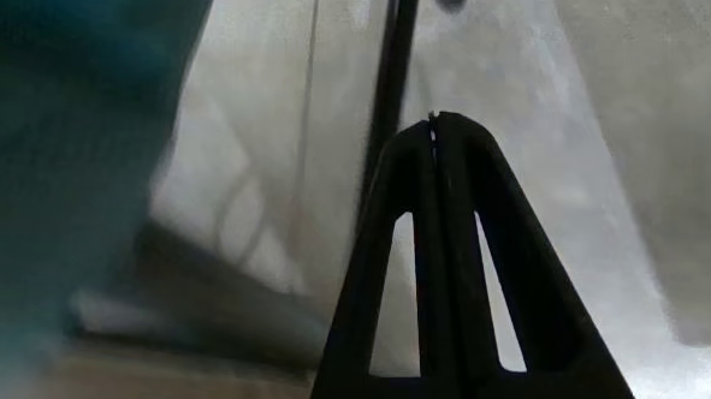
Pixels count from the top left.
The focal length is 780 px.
the spot at pixel (628, 302) distance to camera: 26 inches
the spot at pixel (302, 195) observed depth: 29 inches
depth of the spot at pixel (657, 207): 26 inches
depth reading for the spot at pixel (644, 320): 26 inches
distance from camera to the spot at pixel (326, 248): 28 inches
3D distance between the spot at pixel (326, 248) and the spot at pixel (302, 195): 2 inches
